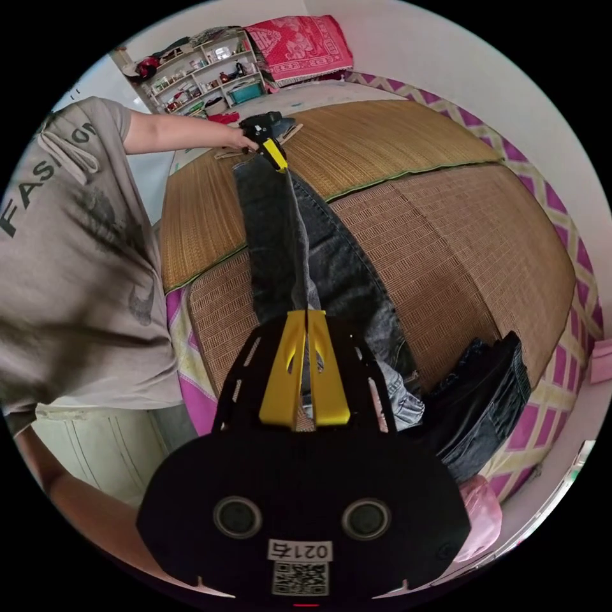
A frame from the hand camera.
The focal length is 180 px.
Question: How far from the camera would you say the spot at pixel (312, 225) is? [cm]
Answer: Approximately 44.3 cm.

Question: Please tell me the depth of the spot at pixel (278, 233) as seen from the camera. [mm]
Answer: Around 455 mm.

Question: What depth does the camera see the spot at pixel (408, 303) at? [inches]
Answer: I'd estimate 14.6 in.

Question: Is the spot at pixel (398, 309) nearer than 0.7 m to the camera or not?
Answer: yes

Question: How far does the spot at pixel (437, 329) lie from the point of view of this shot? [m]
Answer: I'd say 0.347 m.

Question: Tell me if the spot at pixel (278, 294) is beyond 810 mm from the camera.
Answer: no

